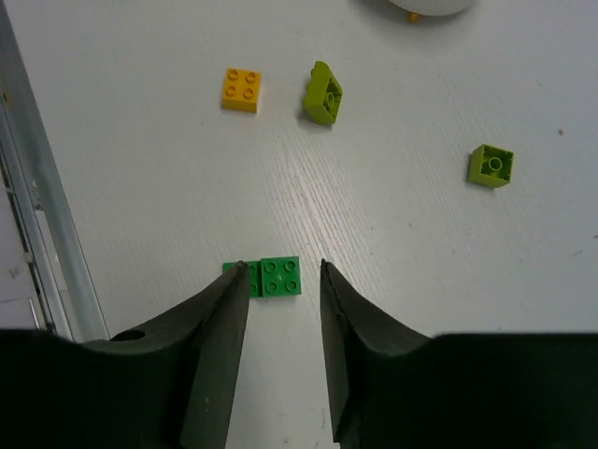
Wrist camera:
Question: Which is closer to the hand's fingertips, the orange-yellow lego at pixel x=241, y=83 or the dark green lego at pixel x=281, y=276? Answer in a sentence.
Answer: If you compare the orange-yellow lego at pixel x=241, y=83 and the dark green lego at pixel x=281, y=276, the one nearest the gripper jaws is the dark green lego.

